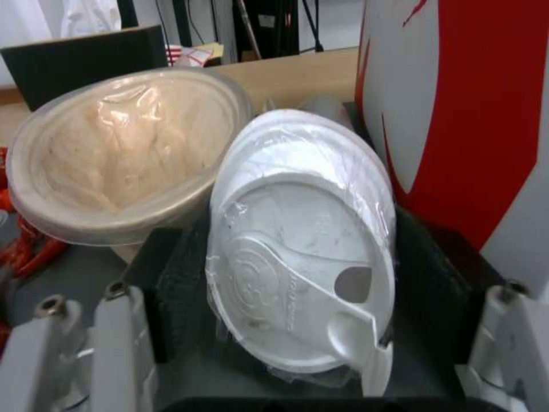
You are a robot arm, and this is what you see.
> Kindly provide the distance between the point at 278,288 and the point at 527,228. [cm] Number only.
8.0
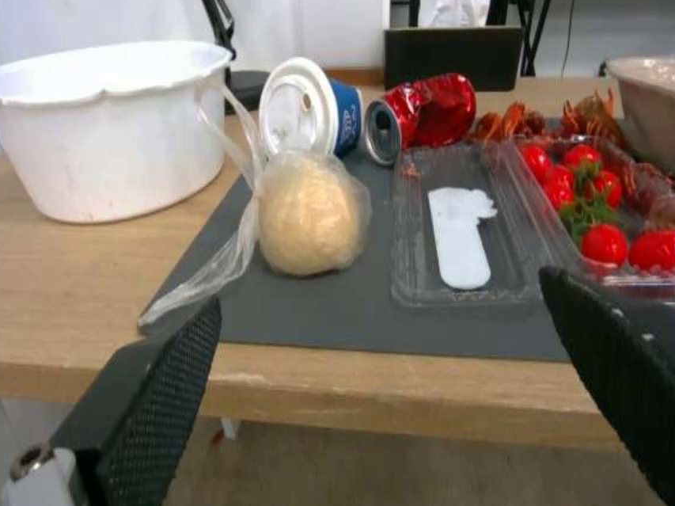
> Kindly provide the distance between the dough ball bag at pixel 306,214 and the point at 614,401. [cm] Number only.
20.5
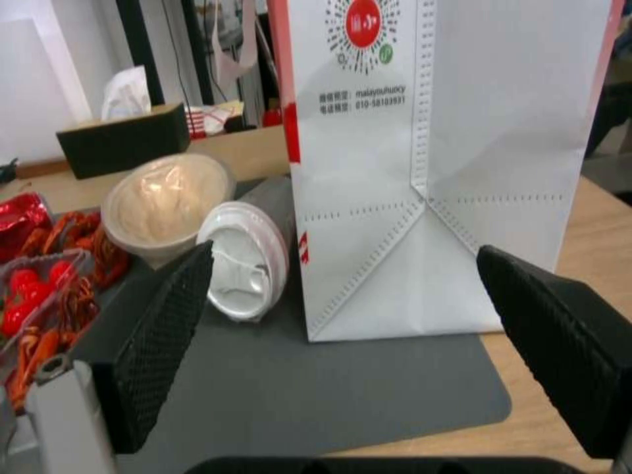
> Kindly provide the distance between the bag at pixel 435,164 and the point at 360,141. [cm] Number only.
5.5
